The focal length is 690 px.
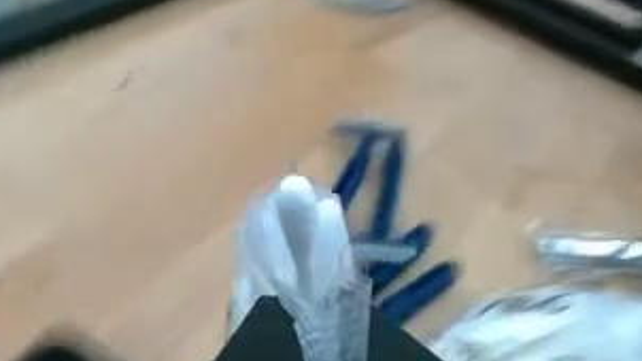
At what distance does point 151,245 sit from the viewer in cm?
30.1

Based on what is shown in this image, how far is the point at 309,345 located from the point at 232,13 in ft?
1.40

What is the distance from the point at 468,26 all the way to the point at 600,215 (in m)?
0.22

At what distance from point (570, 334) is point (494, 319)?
0.03 metres

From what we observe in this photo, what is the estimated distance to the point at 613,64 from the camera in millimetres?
565

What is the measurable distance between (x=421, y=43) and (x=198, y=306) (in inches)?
12.47

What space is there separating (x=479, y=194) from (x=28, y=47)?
26.8cm

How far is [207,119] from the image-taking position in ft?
1.25

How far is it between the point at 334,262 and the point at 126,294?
187mm

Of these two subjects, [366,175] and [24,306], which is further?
[366,175]

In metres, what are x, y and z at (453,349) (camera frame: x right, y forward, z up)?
(0.049, 0.265, -0.064)

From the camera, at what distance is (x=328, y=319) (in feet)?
0.30

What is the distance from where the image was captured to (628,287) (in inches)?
14.77

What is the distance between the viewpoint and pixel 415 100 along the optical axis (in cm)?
46.1

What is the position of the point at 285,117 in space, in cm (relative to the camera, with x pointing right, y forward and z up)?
(-2.2, 40.4, 3.6)

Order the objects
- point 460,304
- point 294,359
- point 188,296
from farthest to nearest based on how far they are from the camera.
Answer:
point 460,304 > point 188,296 > point 294,359

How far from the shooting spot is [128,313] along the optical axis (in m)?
0.27

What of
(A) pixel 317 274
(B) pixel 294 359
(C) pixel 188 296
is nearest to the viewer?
(B) pixel 294 359

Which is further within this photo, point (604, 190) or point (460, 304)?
point (604, 190)

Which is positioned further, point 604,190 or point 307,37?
point 307,37

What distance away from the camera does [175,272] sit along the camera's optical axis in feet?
0.96

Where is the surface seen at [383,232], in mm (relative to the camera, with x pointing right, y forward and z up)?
(30, 344, -26)

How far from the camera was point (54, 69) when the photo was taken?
0.38 metres
